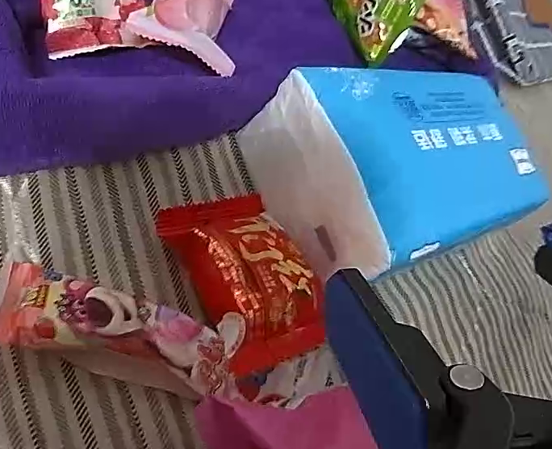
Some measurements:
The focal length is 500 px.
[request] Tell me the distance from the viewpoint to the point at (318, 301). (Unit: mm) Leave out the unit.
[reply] 188
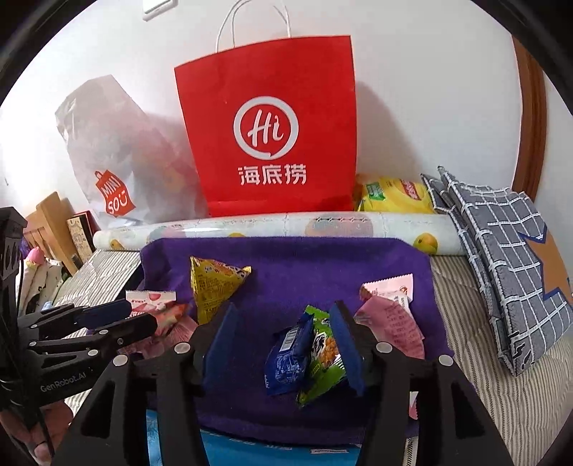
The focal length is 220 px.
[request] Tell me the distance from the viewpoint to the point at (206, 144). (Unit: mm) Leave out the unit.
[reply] 268
